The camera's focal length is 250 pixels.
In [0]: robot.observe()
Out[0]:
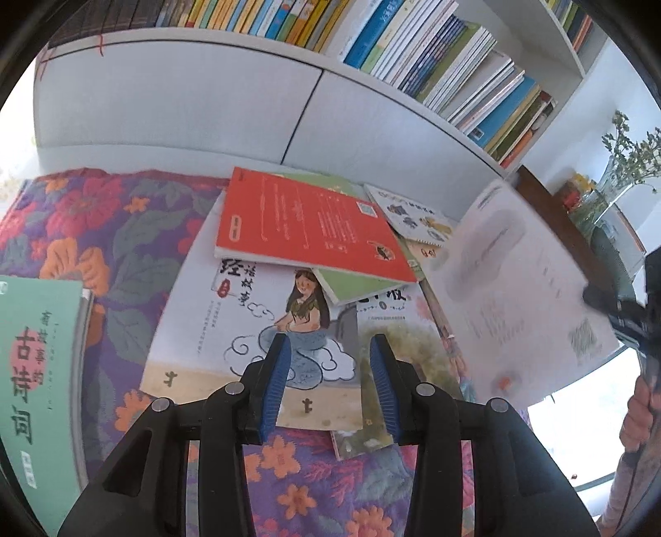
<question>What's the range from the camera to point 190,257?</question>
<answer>8 inches</answer>
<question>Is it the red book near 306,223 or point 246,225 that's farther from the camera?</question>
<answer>the red book near 306,223</answer>
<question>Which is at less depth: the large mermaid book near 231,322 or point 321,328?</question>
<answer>the large mermaid book near 231,322</answer>
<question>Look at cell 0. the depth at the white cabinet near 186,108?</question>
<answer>10 inches</answer>
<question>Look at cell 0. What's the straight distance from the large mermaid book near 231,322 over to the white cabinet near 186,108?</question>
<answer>12 inches</answer>
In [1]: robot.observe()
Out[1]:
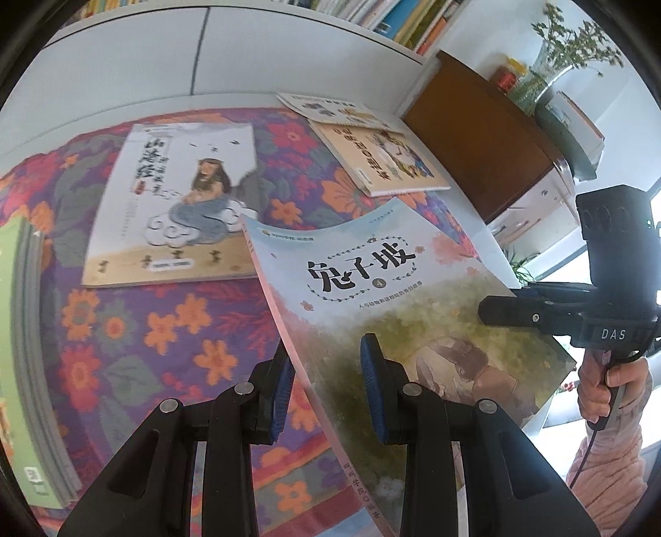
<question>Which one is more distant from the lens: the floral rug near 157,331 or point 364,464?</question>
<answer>the floral rug near 157,331</answer>
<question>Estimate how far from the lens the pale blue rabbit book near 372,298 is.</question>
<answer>6 inches</answer>
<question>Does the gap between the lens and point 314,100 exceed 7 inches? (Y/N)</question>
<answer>Y</answer>
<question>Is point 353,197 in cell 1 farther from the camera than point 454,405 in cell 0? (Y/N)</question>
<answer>Y</answer>
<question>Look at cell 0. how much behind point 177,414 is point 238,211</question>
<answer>7 inches</answer>
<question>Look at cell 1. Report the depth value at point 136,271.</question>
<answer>6 inches</answer>
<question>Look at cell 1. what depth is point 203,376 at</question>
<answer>6 inches</answer>
